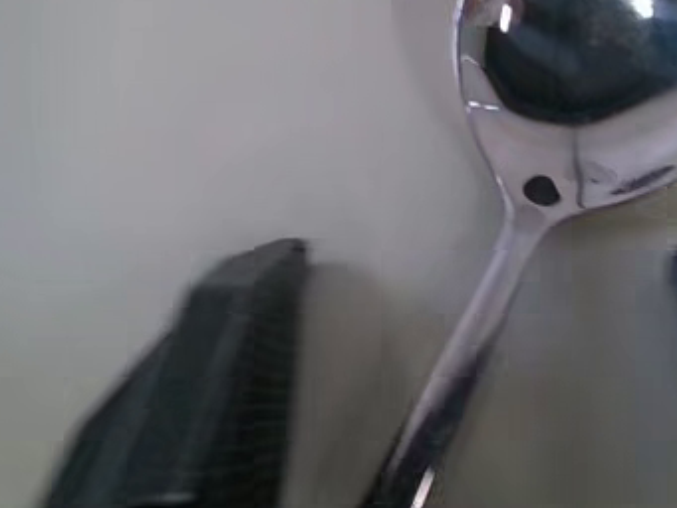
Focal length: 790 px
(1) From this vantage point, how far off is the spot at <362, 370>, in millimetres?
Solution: Estimated at 100 mm.
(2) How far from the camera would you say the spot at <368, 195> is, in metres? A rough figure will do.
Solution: 0.11 m, roughly.
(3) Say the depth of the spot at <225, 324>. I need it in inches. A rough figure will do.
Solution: Around 3 in.
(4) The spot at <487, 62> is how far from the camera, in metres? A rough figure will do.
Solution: Roughly 0.10 m.
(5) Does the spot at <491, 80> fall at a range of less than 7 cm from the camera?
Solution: no
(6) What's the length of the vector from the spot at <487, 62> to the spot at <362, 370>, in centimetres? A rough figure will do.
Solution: They're about 4 cm apart.
